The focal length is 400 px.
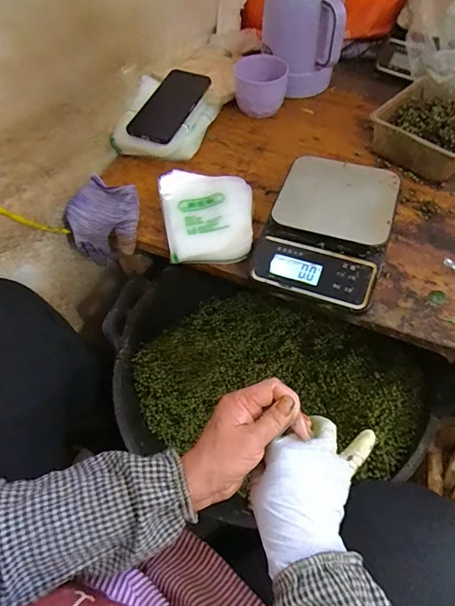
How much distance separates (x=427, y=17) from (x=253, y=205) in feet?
1.695

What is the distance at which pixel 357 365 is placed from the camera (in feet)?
2.044

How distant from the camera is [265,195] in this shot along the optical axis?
23.87 inches

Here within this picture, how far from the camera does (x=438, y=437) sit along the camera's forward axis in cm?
53.5

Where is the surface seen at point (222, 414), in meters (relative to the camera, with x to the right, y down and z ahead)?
(-0.004, 0.095, 0.337)

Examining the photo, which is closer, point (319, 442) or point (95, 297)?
point (319, 442)

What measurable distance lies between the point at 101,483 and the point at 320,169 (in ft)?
1.554

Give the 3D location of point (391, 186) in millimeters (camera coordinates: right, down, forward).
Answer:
(217, -154, 524)

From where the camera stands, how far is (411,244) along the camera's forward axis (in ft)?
1.771

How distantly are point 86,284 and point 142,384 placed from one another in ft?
0.705

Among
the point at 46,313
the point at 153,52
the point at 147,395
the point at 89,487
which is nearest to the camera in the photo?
the point at 89,487

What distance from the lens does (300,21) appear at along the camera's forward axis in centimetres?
70.1

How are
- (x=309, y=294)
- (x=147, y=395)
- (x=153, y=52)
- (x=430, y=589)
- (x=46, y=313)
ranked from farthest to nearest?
(x=153, y=52) > (x=147, y=395) > (x=46, y=313) > (x=309, y=294) > (x=430, y=589)

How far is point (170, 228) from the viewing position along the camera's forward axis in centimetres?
54.7

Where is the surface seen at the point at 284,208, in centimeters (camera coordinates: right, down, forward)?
(7.4, -12.2, 51.4)

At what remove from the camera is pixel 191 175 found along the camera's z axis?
0.587 meters

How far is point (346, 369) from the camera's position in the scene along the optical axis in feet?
2.030

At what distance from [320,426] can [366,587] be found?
0.406 feet

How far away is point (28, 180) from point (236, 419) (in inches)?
16.52

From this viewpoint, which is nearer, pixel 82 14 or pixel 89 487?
pixel 89 487

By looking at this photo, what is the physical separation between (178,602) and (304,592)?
0.548 ft

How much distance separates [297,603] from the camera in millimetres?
267

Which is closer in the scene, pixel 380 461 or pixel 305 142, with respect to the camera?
pixel 380 461
